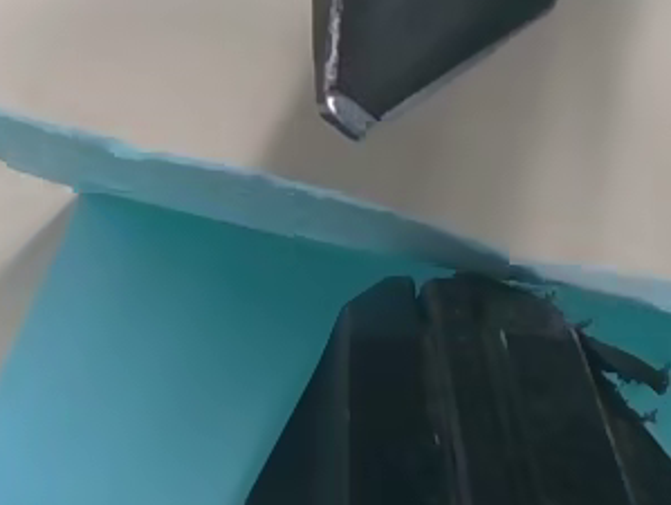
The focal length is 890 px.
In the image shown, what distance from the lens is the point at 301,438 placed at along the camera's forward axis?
0.221ft

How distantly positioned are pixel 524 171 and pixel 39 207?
7.7 cm

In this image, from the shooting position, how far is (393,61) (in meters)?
0.09

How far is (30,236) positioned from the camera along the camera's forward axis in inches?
4.93

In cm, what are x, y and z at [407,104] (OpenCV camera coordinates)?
(0.8, -1.6, 9.2)

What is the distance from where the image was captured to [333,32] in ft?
0.30

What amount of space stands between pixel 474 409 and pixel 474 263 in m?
0.04

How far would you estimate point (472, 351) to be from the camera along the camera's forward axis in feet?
0.23

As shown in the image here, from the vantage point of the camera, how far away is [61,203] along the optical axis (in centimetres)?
12.9

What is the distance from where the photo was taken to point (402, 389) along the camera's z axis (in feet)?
0.22

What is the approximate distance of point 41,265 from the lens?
0.12 meters

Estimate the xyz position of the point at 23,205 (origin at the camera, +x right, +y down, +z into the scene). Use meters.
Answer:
(-0.045, -0.007, 0.129)

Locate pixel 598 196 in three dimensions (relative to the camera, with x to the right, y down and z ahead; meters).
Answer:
(0.044, -0.009, 0.147)

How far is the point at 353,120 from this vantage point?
8.9 centimetres
